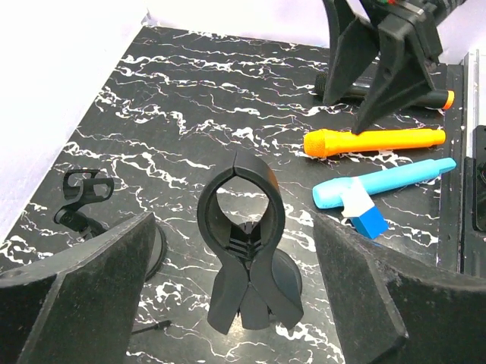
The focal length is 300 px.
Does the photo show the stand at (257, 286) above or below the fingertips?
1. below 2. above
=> 1. below
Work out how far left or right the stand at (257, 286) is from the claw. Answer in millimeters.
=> Right: 13 mm
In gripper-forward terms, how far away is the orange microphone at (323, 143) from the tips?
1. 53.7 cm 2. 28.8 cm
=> 2. 28.8 cm
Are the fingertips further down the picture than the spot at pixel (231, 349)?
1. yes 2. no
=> 2. no
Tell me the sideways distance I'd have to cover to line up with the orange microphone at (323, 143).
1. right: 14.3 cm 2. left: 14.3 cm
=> 1. right: 14.3 cm
